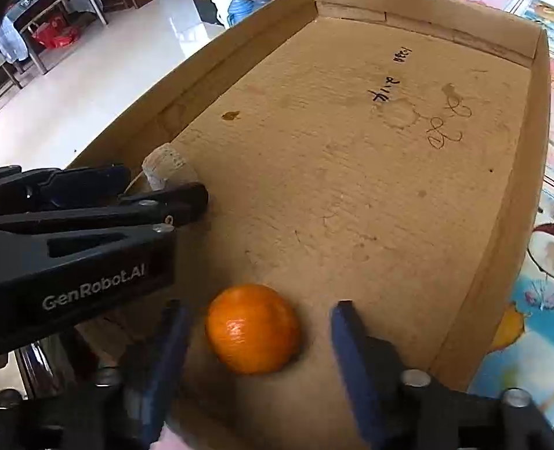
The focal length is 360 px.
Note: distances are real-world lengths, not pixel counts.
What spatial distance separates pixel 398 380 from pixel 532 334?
86 mm

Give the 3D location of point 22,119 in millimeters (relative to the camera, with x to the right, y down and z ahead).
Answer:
(-1951, -807, 2149)

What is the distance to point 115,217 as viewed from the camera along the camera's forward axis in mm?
112

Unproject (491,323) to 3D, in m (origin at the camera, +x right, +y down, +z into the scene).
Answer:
(0.069, 0.032, 0.096)

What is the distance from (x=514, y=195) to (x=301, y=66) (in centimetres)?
16.8

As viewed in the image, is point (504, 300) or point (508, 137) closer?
point (504, 300)

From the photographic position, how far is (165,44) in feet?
6.999

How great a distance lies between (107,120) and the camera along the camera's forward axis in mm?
1738

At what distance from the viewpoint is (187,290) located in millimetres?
159

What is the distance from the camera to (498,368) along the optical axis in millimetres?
113

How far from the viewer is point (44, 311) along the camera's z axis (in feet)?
0.240

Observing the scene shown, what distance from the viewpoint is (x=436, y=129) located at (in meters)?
0.180

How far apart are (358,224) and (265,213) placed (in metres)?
0.045

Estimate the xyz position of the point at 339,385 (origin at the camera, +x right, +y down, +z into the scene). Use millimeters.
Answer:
(24, 60, 122)

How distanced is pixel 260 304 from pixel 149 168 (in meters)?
0.099

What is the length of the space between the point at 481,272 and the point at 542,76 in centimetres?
13.0

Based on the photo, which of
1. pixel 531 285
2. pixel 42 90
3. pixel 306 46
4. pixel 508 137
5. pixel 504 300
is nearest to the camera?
pixel 504 300

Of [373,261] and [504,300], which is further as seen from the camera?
[373,261]

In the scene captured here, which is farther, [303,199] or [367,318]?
[303,199]

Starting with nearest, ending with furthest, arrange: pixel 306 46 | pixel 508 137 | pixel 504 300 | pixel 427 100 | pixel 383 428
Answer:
pixel 383 428 < pixel 504 300 < pixel 508 137 < pixel 427 100 < pixel 306 46

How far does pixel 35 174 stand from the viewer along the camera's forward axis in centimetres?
14.5

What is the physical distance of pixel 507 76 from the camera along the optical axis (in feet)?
0.640

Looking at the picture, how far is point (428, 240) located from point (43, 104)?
2905mm
